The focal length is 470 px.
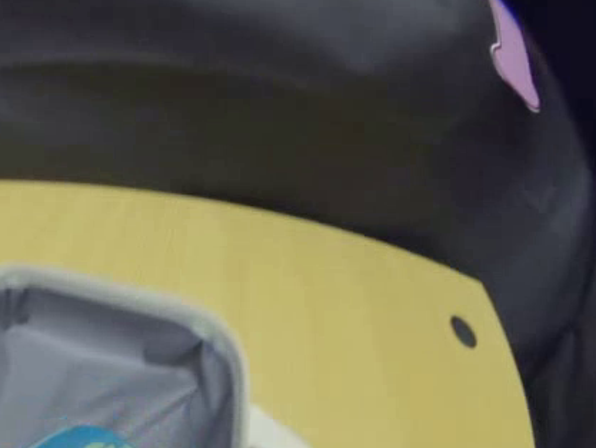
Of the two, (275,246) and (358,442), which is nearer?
(358,442)

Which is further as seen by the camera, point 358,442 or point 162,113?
point 162,113

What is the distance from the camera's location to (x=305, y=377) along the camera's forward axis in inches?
14.87

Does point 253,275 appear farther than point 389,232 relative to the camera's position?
No

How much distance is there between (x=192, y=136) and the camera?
0.63m

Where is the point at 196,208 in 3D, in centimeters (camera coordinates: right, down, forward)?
(-12.2, -2.1, 57.0)

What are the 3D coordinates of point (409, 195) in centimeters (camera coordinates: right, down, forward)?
(17.1, -5.9, 70.3)

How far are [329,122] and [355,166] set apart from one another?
0.258 feet

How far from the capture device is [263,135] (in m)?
0.65

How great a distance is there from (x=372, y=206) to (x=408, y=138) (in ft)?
0.44

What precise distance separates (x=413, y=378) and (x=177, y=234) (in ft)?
0.98

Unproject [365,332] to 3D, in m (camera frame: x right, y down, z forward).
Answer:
(0.067, 0.110, 0.448)

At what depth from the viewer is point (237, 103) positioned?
0.62 metres

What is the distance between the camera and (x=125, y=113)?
0.59m

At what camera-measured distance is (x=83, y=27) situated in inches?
19.95

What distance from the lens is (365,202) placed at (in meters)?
0.71

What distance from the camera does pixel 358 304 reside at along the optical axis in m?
0.48

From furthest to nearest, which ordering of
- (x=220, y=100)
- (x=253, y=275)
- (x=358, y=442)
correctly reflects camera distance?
(x=220, y=100)
(x=253, y=275)
(x=358, y=442)

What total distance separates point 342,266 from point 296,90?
266mm

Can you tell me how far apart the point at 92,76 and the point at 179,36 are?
127 millimetres

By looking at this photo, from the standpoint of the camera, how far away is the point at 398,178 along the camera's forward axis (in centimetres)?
69.0

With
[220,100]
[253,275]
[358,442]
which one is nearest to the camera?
[358,442]

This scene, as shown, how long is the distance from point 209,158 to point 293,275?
0.824ft
